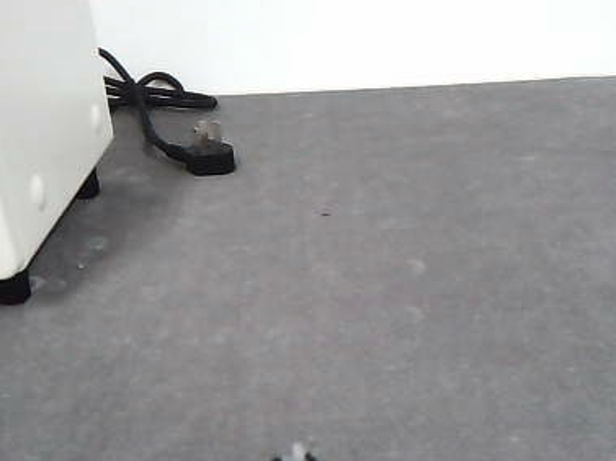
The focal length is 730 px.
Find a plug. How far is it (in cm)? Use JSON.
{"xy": [211, 157], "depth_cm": 55.9}
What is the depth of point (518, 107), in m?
0.674
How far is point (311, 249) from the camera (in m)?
0.455
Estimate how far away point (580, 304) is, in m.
0.393
